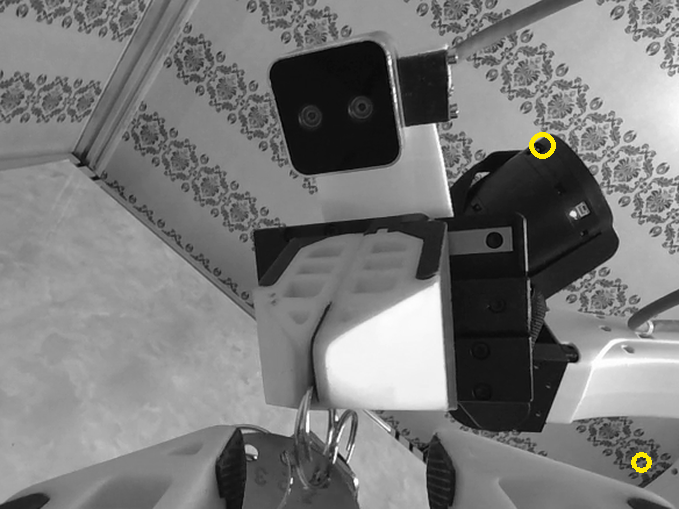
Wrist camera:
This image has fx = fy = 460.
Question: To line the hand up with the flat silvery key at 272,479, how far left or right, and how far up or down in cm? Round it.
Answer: left 2 centimeters, then down 2 centimeters

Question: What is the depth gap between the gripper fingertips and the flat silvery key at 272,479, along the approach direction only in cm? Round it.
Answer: 1 centimeter

